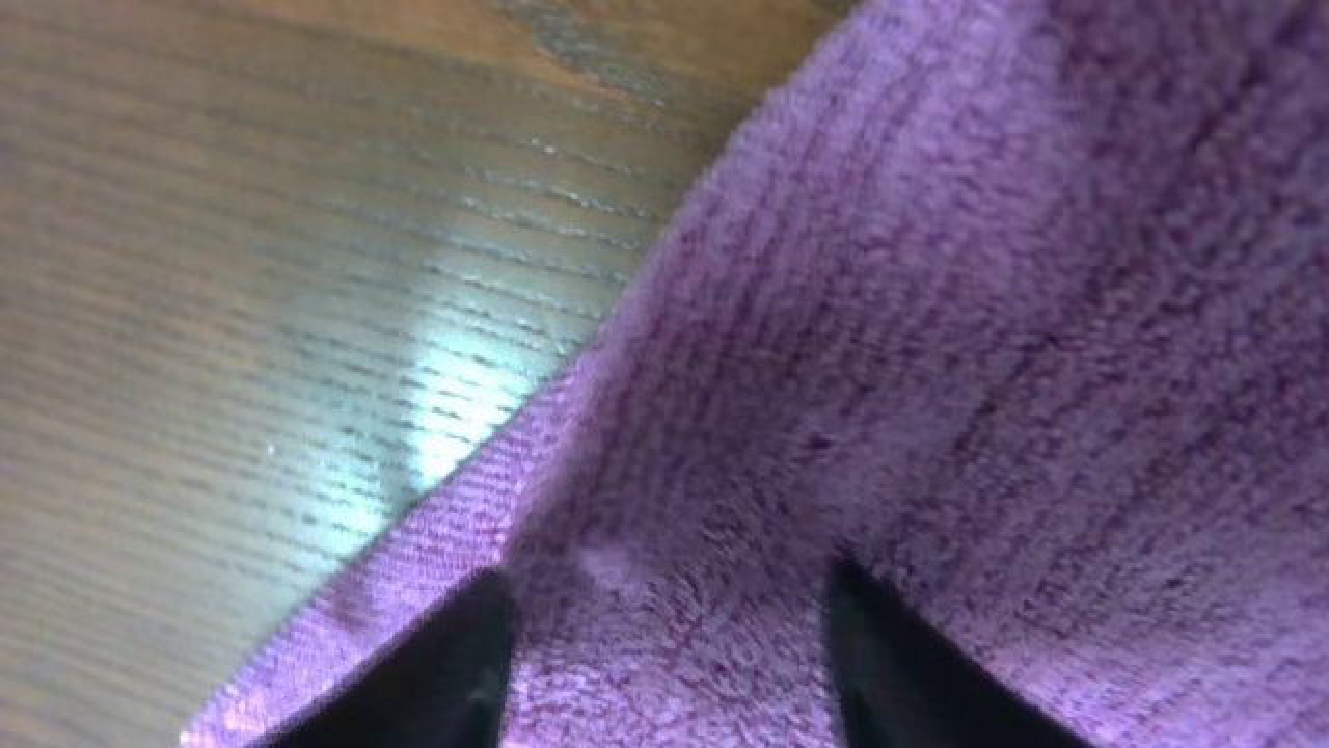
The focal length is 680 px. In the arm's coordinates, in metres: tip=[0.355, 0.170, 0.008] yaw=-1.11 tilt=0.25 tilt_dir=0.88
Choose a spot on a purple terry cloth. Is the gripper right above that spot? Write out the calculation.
Purple terry cloth: at (958, 356)
Spot straight below the gripper: (663, 587)
Offset right in the image ≈ 0.039 m
Offset up in the image ≈ 0.038 m
Image right, in the arm's axes = (cos(yaw), sin(yaw)) = (cos(-1.11), sin(-1.11)) = (0.445, -0.896)
Image up, in the arm's axes = (-sin(yaw), cos(yaw)) = (0.896, 0.445)
Move = offset right × image right + offset up × image up = 0.039 × (0.445, -0.896) + 0.038 × (0.896, 0.445) = (0.051, -0.018) m
New position = tip + move = (0.355, 0.170) + (0.051, -0.018) = (0.406, 0.152) m
Distance to move = √(0.051² + (-0.018)²) = 0.054 m
Lined up (within 0.02 m)? 0.054 ≥ 0.02, so no
